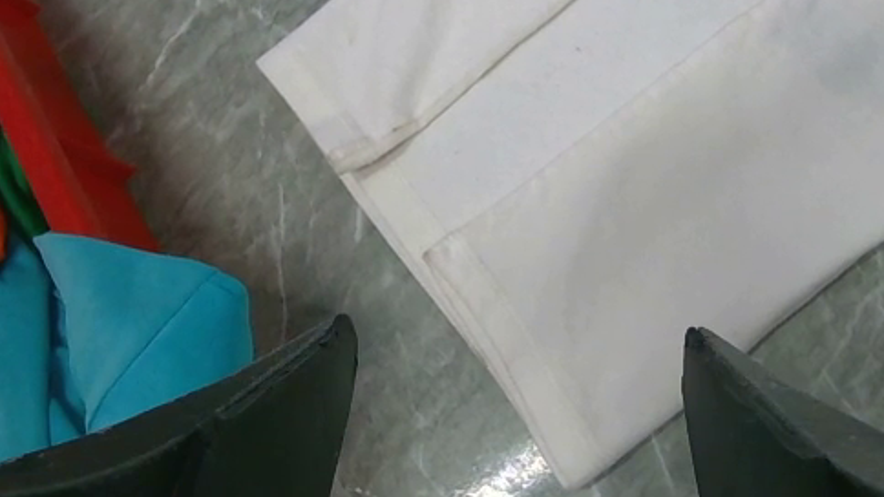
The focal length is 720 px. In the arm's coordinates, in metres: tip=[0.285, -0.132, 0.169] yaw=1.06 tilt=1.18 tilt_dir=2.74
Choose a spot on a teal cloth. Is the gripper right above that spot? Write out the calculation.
Teal cloth: pixel (92, 333)
Where the gripper would land: (627, 401)
Offset right in the picture ≈ -0.180 m
Offset up in the picture ≈ 0.018 m
Picture right, in the arm's axes = (cos(yaw), sin(yaw)) = (cos(1.06), sin(1.06)) = (0.489, 0.872)
Picture up, in the arm's axes = (-sin(yaw), cos(yaw)) = (-0.872, 0.489)
Move = offset right × picture right + offset up × picture up = -0.180 × (0.489, 0.872) + 0.018 × (-0.872, 0.489) = (-0.104, -0.148) m
Goal = tip + move = (0.285, -0.132) + (-0.104, -0.148) = (0.181, -0.280) m
Length of the move = √((-0.104)² + (-0.148)²) = 0.181 m
Lined up (within 0.02 m)? 0.181 ≥ 0.02, so no
